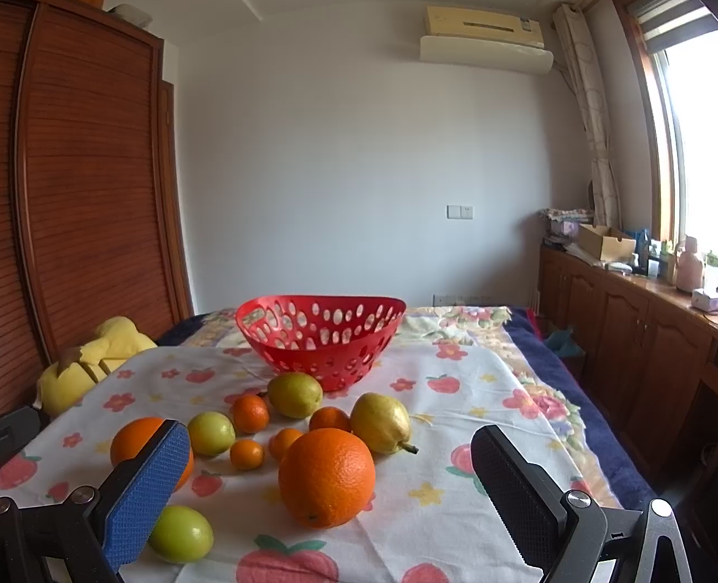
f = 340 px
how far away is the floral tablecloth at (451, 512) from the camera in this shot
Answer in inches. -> 9.5 in
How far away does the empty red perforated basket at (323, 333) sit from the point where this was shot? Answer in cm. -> 58.2 cm
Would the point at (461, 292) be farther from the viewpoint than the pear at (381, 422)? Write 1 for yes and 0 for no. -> 1
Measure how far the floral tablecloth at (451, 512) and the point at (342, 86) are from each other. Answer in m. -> 2.283 m
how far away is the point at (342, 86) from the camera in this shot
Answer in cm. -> 193.0 cm
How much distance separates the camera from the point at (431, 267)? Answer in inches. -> 87.6 in
